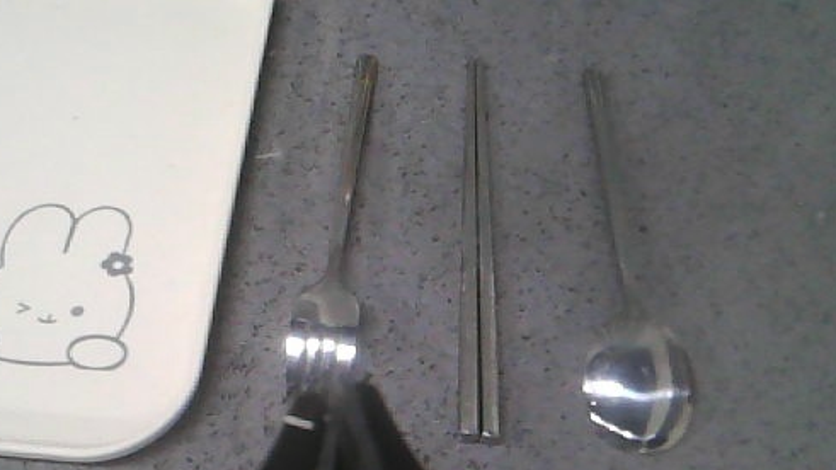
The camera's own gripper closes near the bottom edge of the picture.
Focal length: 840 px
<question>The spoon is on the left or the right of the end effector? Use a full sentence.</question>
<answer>From the hand's current position, the spoon is to the right.</answer>
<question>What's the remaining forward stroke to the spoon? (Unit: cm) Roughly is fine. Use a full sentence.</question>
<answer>Only counting the approach direction, the spoon is forward of the fingertip plane by 16 cm.</answer>
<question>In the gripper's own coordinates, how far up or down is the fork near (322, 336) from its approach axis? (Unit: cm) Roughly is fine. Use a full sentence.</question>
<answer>The up/down offset of the fork near (322, 336) from the tool axis, in the gripper's frame, is 7 cm down.</answer>
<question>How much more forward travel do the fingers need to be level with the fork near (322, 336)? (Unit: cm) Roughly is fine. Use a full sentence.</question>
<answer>The approach-axis offset between the TCP and the fork near (322, 336) is 17 cm.</answer>
